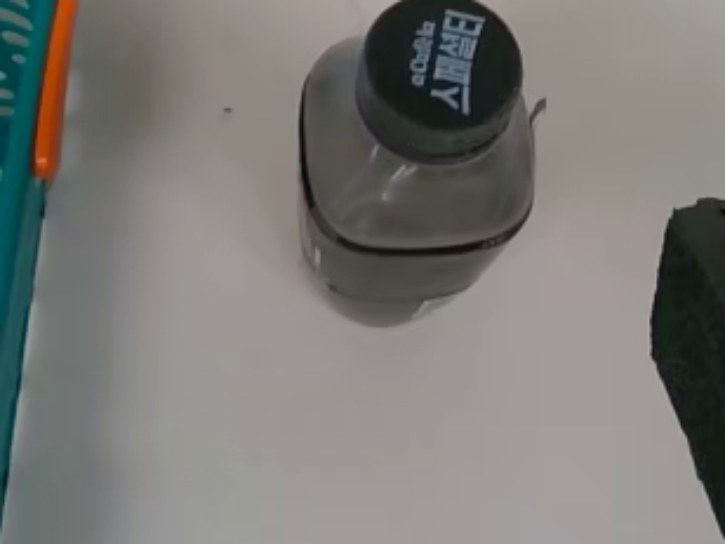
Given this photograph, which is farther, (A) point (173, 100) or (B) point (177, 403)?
(A) point (173, 100)

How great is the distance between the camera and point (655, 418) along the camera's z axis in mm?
368

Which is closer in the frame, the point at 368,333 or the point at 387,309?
the point at 387,309

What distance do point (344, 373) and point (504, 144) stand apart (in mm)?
155

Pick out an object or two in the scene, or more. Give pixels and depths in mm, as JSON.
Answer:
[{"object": "bottle", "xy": [415, 175], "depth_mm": 229}, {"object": "basket", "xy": [10, 304], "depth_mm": 309}]

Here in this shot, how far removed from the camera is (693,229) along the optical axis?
0.347 feet

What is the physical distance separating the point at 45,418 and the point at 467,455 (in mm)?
158

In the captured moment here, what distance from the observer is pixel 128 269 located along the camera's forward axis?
0.37 meters

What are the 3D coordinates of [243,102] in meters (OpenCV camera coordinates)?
(-0.051, -0.073, 0.388)

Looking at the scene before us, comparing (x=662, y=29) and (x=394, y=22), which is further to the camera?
(x=662, y=29)

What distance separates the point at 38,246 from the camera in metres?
0.36

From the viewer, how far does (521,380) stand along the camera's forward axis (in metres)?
0.37

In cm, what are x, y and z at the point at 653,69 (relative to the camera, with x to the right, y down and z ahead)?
(13.3, -9.2, 40.7)

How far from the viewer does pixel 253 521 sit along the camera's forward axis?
0.35 metres

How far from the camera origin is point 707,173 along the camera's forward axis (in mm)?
396

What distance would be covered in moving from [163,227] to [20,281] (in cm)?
6.8

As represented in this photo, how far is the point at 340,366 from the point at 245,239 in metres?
0.06

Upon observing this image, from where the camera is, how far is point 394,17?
218 mm
